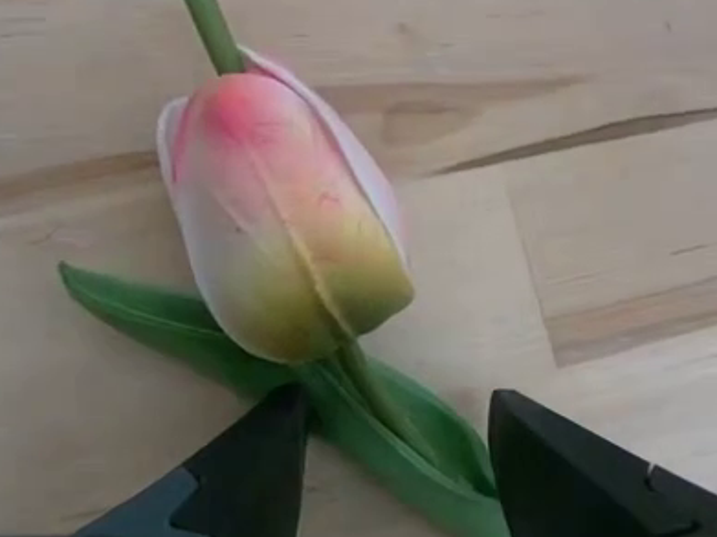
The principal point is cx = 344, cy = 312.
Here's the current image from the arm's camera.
Suppose the camera sits at the origin with axes x right, y down, z forward. Where, in inches, is the flower?

(-0.4, -0.7, 3.3)

Report the vector from the camera to the green leaf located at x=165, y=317 as three numbers in inches, with axes x right, y down, z forward.

(-1.2, 0.0, 4.1)

